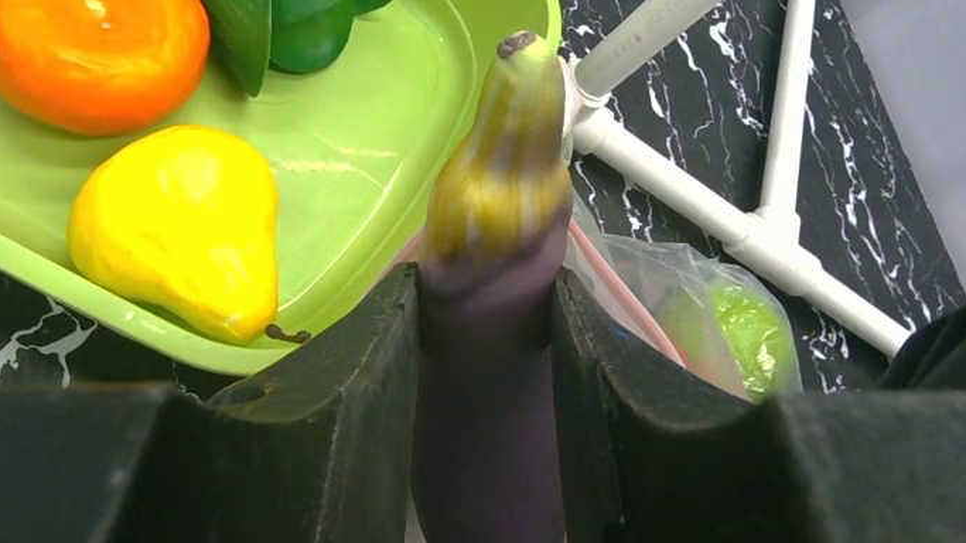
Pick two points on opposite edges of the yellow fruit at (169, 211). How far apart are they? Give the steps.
Actual span ≈ 7.0 cm
Opposite edges: (91, 174), (277, 263)
Span in pixels = √((277 - 91)² + (263 - 174)²) = 206 px
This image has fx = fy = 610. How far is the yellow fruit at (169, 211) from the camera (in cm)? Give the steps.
Depth = focal length × actual span / span in pixels = 610 × 7.0 / 206 = 20.7 cm
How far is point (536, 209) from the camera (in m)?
0.12
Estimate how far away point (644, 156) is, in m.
0.40
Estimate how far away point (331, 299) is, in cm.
28.8
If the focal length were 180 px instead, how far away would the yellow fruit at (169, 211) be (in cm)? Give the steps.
Depth = focal length × actual span / span in pixels = 180 × 7.0 / 206 = 6.1 cm
